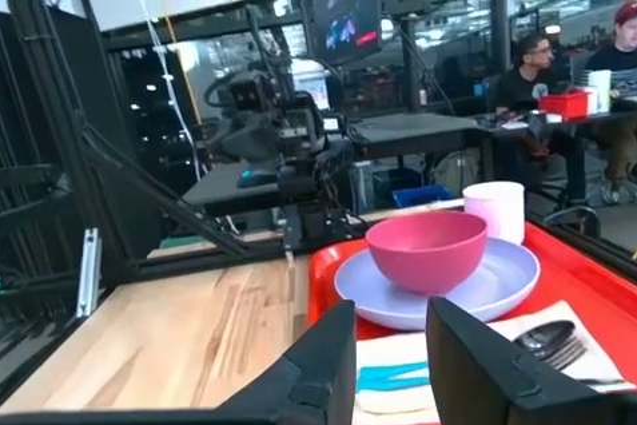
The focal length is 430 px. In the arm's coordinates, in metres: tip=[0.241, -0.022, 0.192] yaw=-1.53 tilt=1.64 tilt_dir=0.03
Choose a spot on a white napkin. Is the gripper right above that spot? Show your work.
White napkin: at (394, 409)
Spot straight below the gripper: below the image
Error right in the image ≈ -0.002 m
Error up in the image ≈ 0.199 m
Image right, in the arm's axes = (cos(yaw), sin(yaw)) = (cos(-1.53), sin(-1.53)) = (0.041, -0.999)
Image up, in the arm's axes = (-sin(yaw), cos(yaw)) = (0.999, 0.041)
Move = error right · image right + error up · image up = -0.002 · (0.041, -0.999) + 0.199 · (0.999, 0.041) = (0.199, 0.010) m
New position = tip + move = (0.241, -0.022) + (0.199, 0.010) = (0.440, -0.012) m
Distance to move = √(0.199² + 0.010²) = 0.199 m
Lined up (within 0.02 m)? 0.199 ≥ 0.02, so no
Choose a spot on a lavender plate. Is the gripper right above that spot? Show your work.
Lavender plate: at (497, 286)
Spot straight below the gripper: below the image
Error right in the image ≈ 0.143 m
Error up in the image ≈ 0.384 m
Image right, in the arm's axes = (cos(yaw), sin(yaw)) = (cos(-1.53), sin(-1.53)) = (0.041, -0.999)
Image up, in the arm's axes = (-sin(yaw), cos(yaw)) = (0.999, 0.041)
Move = error right · image right + error up · image up = 0.143 · (0.041, -0.999) + 0.384 · (0.999, 0.041) = (0.389, -0.127) m
New position = tip + move = (0.241, -0.022) + (0.389, -0.127) = (0.630, -0.149) m
Distance to move = √(0.389² + (-0.127)²) = 0.409 m
Lined up (within 0.02 m)? 0.409 ≥ 0.02, so no
